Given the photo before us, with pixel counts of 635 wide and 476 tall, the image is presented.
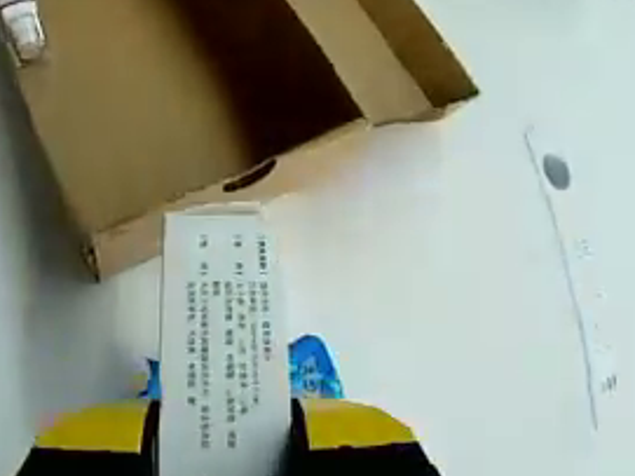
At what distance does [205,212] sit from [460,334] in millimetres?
280

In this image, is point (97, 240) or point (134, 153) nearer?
point (97, 240)

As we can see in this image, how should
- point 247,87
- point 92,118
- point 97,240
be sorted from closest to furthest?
point 97,240
point 92,118
point 247,87

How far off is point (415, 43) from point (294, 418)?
347 millimetres

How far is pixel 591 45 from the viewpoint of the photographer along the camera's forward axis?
57.8 cm

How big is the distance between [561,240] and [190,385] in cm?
41.3

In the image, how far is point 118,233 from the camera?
0.19m

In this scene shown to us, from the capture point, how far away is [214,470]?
0.298ft

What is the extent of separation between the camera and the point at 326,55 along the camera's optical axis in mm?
258

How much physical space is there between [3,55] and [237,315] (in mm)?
295

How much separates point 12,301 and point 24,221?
0.05m

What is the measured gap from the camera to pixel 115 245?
0.21 m

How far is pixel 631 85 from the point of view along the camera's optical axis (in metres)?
0.60

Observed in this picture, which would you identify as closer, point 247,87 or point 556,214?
point 247,87

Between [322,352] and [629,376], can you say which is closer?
[322,352]

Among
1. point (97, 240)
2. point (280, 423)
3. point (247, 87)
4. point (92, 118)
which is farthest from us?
point (247, 87)

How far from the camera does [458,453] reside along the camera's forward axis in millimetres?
321

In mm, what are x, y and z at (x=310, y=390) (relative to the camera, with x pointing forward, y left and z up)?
(254, 2, -81)

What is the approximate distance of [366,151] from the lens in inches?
14.26

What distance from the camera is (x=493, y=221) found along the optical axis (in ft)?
1.29

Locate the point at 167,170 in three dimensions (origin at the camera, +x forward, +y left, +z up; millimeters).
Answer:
(293, 92, 42)

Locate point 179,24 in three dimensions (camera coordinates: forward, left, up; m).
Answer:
(0.328, 0.098, 0.157)

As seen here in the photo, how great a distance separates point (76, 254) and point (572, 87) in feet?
1.79
